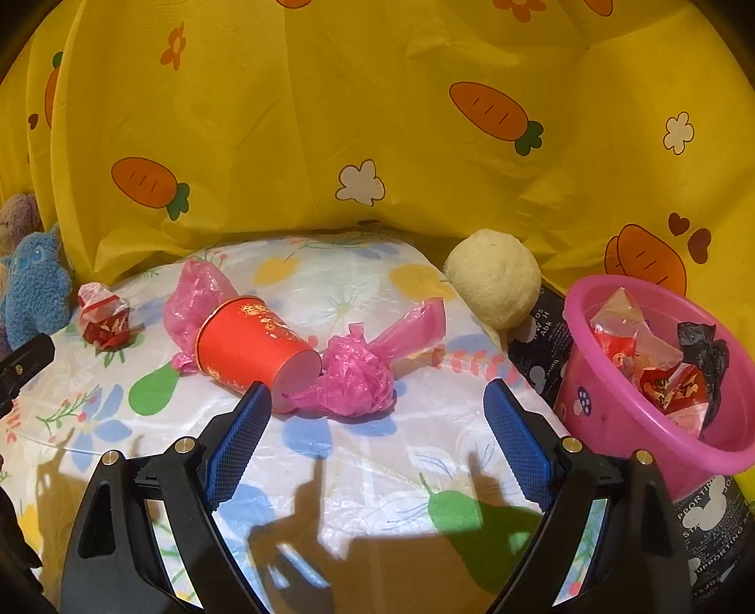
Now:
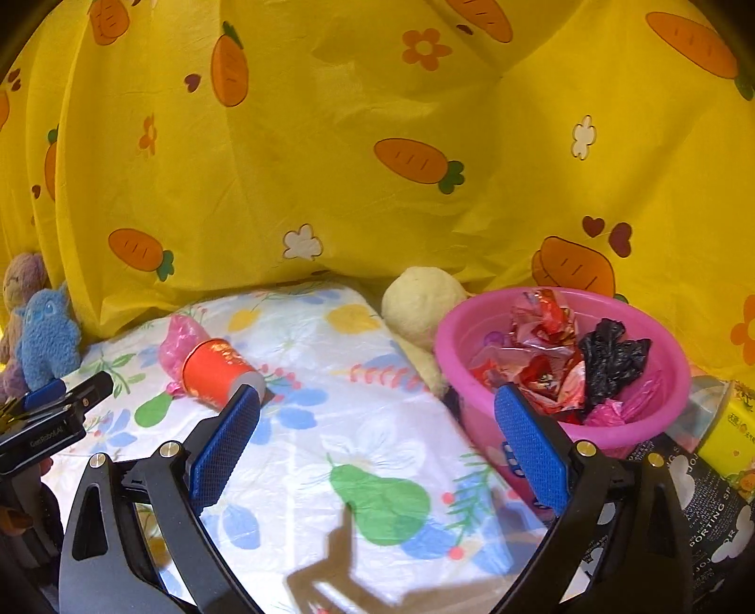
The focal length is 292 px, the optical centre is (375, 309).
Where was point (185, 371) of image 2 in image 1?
[201, 342]
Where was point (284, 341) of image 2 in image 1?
[336, 304]
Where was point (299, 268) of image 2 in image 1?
[350, 212]
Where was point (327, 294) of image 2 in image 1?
[383, 249]
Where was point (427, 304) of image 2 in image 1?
[505, 275]
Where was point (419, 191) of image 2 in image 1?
[493, 147]
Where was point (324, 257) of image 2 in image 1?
[385, 203]
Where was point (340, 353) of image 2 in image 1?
hidden
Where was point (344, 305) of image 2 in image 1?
[407, 264]
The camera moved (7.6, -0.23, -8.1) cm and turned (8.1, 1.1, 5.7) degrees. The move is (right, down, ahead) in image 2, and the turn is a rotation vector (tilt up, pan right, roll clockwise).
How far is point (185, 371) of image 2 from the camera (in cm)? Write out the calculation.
Match in image 1: (201, 342)
Lens distortion: too large to triangulate
Estimated depth ~ 26.7 cm
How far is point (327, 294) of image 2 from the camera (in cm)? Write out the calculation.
Match in image 1: (383, 249)
Lens distortion: small
Corrected for the turn = (383, 249) rotated by (-8.1, -1.1, -5.7) degrees = (373, 291)
Parallax in x = 373 - 327 = 46 px
Pixels from centre = 373 - 375 = -2 px
Depth = (focal length * move right - pixels from centre * move ahead) / parallax = (292 * 7.6 - (-2) * (-8.1)) / 46 = (2219.2 - 16.2) / 46 = 2203 / 46 = 47.9 cm
